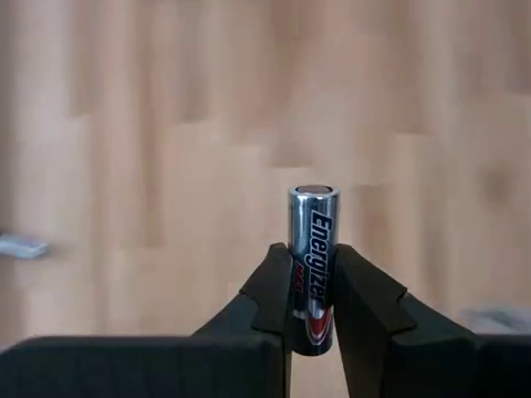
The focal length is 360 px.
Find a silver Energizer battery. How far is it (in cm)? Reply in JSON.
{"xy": [314, 205], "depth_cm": 9.0}
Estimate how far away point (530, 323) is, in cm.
35.4
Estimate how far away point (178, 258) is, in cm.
30.7
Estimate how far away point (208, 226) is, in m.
0.312
